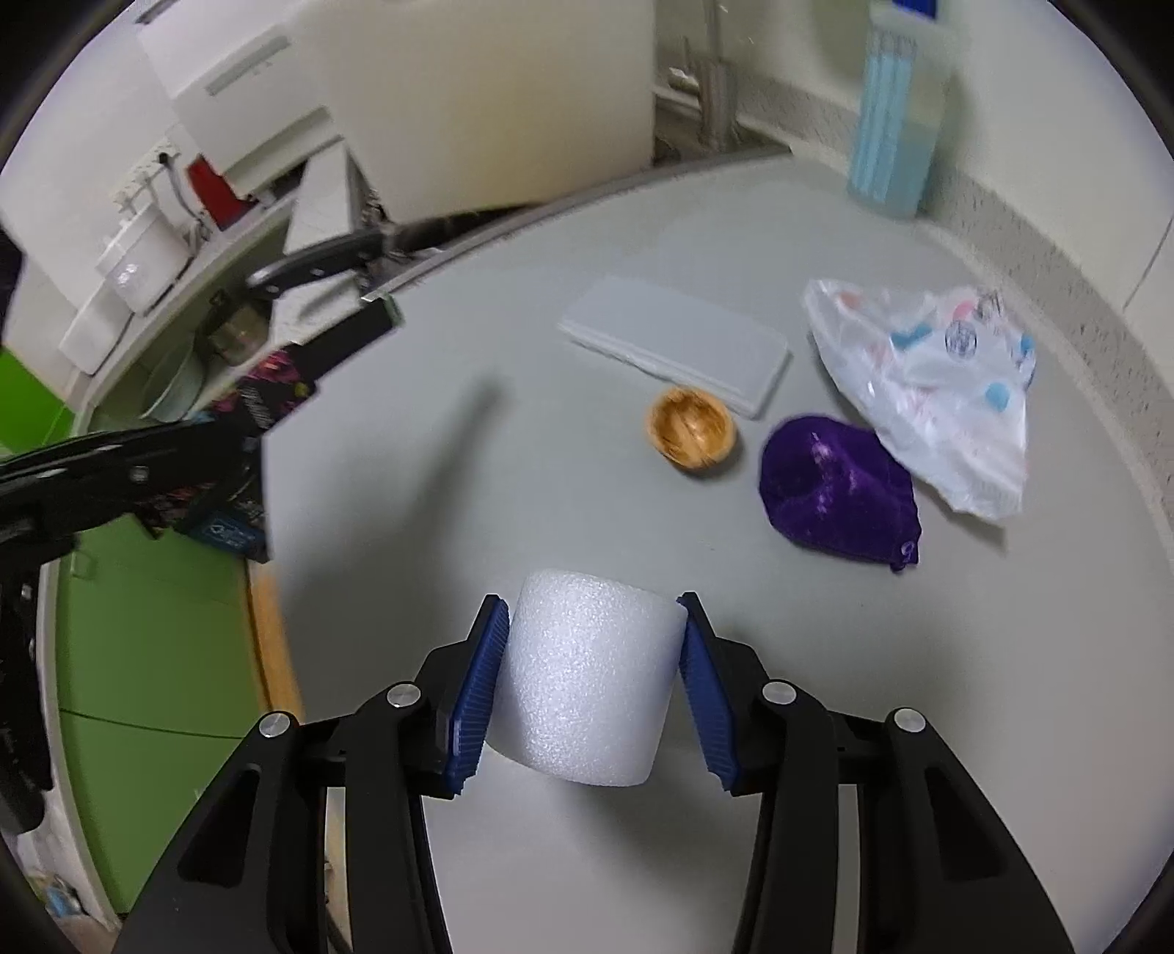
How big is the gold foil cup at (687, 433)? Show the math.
True size ≈ 3.3 cm
Edges: (665, 458), (718, 398)
Size in pixels = sqrt((718 - 665)^2 + (458 - 398)^2) = 80 px
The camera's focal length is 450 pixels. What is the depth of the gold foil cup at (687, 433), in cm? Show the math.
Depth = focal length * true size / size in pixels = 450 * 3.3 / 80 = 18.6 cm
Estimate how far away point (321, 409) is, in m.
0.24
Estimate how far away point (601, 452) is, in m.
0.20
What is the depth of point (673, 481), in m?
0.18
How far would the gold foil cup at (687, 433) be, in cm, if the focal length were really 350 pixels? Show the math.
Depth = focal length * true size / size in pixels = 350 * 3.3 / 80 = 14.4 cm
